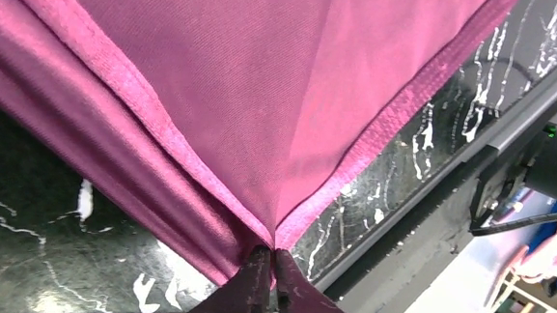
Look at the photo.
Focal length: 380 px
(1) After going 2 in forward, am I still short of the cloth near (218, 101)?
Solution: no
(2) In order to align with the cloth near (218, 101), should the arm translate left or right?
Solution: left
